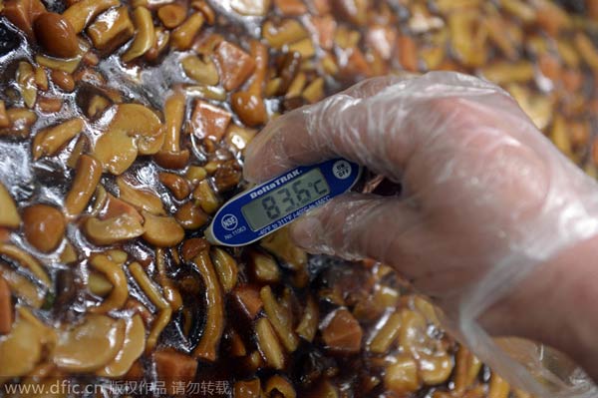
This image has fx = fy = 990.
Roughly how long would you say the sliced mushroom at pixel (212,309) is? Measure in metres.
0.041 meters, roughly.
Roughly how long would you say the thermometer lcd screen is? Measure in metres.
0.032 meters, roughly.
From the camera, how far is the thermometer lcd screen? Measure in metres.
I'd say 0.362 meters.
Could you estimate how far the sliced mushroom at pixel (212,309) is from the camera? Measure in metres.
That's 0.371 meters.
